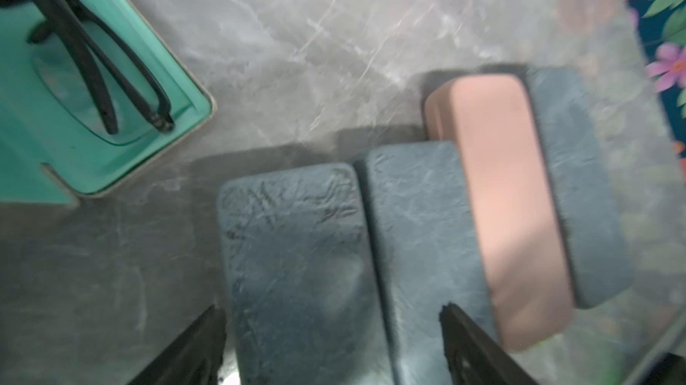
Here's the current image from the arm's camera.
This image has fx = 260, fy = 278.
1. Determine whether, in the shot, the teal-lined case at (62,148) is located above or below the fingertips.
In the shot, the teal-lined case at (62,148) is above the fingertips.
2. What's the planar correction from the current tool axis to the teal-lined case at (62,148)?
It's 4.7 inches to the left and 1.8 inches up.
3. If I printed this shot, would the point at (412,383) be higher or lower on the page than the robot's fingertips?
The point at (412,383) is lower in the shot.
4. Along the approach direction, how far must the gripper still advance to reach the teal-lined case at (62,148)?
1.6 inches or so.
